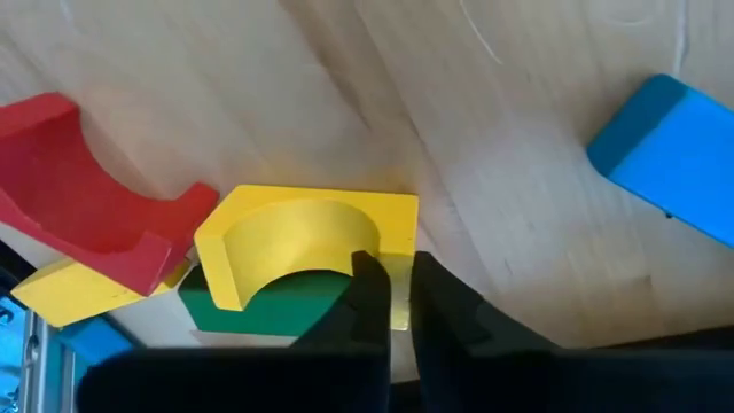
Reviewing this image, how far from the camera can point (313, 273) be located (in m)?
0.134

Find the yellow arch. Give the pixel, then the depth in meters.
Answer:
(305,243), 0.126 meters

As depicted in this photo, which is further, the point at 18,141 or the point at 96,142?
the point at 96,142

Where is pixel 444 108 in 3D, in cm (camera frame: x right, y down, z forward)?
(2.2, -2.6, 10.1)

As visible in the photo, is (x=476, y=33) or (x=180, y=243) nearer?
(x=476, y=33)

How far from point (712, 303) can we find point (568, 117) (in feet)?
0.280

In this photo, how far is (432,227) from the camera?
0.404ft

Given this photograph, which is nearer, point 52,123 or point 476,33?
point 476,33

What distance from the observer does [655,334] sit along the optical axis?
0.132m

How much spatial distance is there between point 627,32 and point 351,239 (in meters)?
0.090

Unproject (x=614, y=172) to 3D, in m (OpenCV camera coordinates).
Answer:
(0.060, -0.008, 0.089)

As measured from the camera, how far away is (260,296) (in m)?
0.133

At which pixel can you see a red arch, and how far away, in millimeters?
(79, 196), 121 millimeters

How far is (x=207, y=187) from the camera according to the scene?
0.424 feet

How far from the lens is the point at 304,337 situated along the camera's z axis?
0.198ft

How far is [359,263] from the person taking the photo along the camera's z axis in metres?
0.092

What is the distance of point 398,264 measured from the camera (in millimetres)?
92

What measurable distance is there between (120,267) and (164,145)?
42 mm

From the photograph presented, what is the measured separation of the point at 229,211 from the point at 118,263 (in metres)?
0.042
